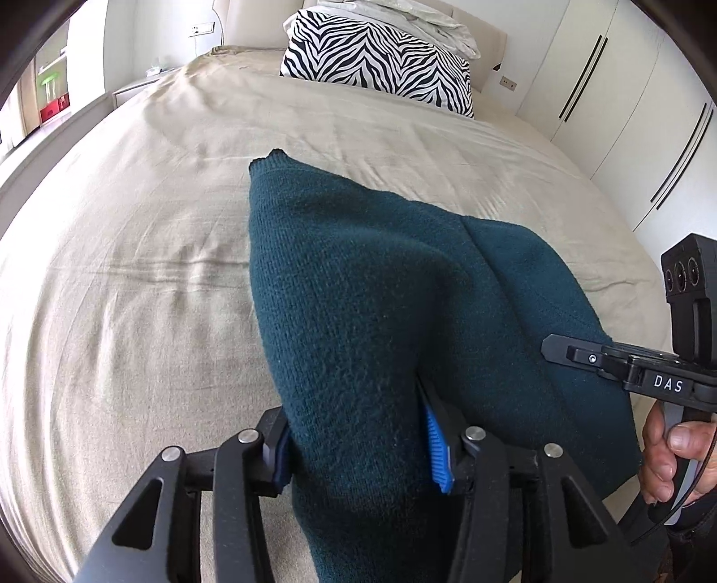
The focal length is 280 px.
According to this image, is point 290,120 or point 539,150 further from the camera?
point 539,150

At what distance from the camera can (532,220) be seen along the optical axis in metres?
0.339

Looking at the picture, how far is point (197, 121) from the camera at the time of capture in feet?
0.924

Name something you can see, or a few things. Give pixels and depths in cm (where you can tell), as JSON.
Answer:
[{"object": "zebra-print pillow", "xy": [381, 63]}, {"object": "fuzzy dark teal knitted garment", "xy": [359, 314], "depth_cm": 11.1}, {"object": "wrinkly beige cotton sheet", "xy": [135, 278], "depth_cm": 14.3}]

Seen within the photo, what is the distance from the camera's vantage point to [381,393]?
0.315 ft

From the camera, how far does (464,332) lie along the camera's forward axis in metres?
0.147

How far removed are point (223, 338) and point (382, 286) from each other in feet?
0.318

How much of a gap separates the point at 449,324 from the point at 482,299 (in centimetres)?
3.4

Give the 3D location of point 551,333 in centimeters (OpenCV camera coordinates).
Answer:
(13.5, 1.7, 15.8)

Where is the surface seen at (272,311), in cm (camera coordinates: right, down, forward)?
(-3.7, 0.1, 11.3)

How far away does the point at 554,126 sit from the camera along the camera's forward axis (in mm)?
1361

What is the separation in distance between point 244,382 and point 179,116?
1.420 ft

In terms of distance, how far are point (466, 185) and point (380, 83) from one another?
21.29 inches

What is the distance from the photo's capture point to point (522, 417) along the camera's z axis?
0.417 ft

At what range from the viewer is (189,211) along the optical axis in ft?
0.611

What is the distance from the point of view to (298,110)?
1.171ft

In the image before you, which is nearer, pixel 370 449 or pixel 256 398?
pixel 370 449

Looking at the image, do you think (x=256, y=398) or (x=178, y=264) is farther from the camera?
(x=178, y=264)
